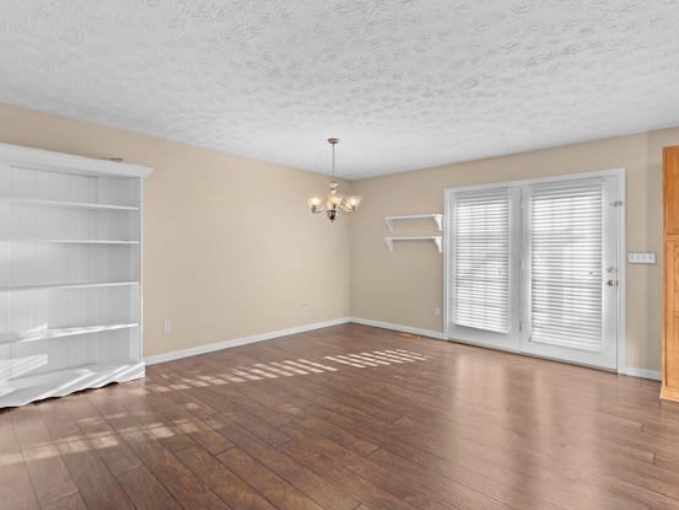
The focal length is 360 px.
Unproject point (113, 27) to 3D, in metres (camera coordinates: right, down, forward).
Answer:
(-1.35, -1.35, 2.14)

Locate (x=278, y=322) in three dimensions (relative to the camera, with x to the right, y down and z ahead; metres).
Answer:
(-0.96, 1.05, 5.62)

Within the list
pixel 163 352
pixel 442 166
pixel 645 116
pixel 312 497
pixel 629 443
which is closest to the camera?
pixel 312 497

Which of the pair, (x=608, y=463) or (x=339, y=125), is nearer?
(x=608, y=463)

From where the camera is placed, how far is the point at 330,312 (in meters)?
6.47

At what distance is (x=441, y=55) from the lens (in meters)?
2.46

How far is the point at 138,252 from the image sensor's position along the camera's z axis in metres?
3.80

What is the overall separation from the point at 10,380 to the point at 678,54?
5.86 metres

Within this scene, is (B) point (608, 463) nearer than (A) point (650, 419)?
Yes

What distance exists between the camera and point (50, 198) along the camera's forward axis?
3.53m

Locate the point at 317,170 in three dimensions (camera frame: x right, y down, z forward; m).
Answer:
(-0.37, -1.39, 5.93)

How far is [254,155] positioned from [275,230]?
3.81ft

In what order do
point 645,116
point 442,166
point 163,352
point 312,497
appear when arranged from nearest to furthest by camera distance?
point 312,497
point 645,116
point 163,352
point 442,166

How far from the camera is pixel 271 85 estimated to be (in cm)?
288

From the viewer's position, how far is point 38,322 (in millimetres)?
3450

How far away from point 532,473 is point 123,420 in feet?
9.68

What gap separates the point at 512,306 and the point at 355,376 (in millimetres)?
2409

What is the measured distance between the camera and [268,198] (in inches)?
215

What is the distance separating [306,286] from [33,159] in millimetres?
3853

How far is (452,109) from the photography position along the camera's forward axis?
3.41 metres

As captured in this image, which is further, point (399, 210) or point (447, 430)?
point (399, 210)

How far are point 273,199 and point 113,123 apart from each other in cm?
227

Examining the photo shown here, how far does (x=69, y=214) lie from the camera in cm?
365
